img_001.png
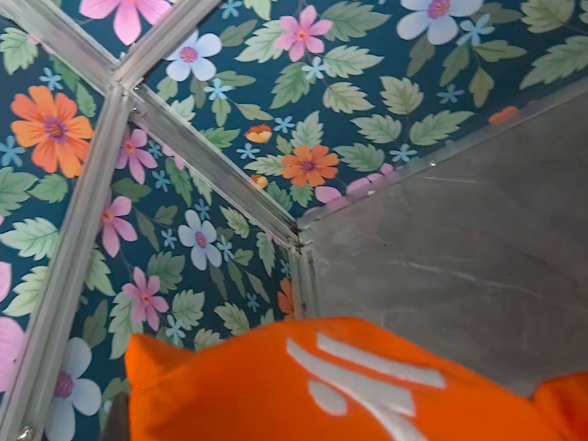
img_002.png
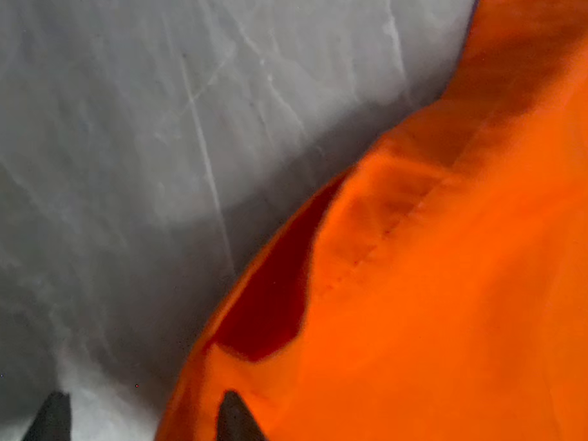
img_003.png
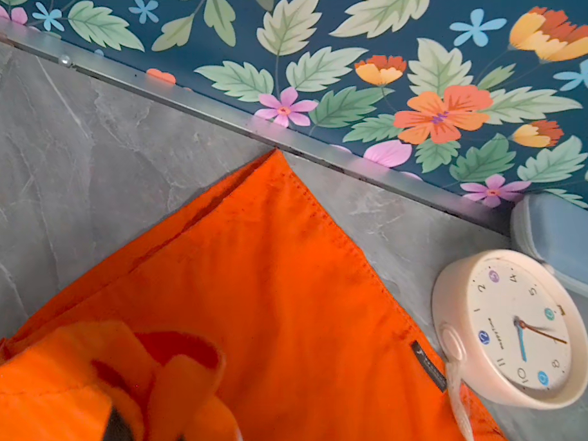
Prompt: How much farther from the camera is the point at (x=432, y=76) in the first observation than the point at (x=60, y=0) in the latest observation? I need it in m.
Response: 0.305m

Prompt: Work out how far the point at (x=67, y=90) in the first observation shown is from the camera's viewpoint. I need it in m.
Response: 0.500m

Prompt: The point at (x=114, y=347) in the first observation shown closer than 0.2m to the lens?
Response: No

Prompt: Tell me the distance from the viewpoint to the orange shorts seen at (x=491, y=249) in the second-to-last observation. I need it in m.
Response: 0.176m

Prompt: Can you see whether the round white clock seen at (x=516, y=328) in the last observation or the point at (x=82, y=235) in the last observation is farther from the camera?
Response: The round white clock seen at (x=516, y=328) in the last observation

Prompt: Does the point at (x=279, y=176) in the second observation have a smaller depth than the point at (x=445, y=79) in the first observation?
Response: Yes

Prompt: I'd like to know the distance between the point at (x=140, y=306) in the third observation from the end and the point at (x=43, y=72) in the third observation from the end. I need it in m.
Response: 0.303m

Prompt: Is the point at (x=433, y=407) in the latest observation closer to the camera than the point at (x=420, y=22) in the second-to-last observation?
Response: No

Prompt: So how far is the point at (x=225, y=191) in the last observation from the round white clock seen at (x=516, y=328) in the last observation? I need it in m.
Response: 0.279m

